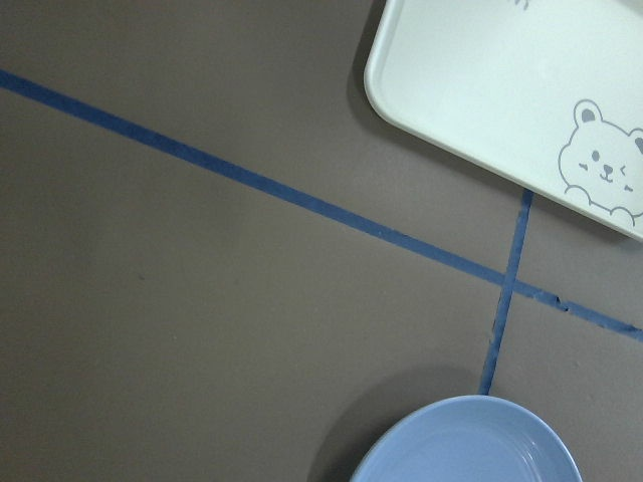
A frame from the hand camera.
<question>distance camera the spot at (247, 419)</question>
<answer>294 mm</answer>
<question>Checking: how far is the spot at (360, 347) from my camera right now?</question>
<answer>320 mm</answer>
<question>Which is nearer in depth, the spot at (591, 182) or the spot at (361, 110)?</question>
<answer>The spot at (361, 110)</answer>
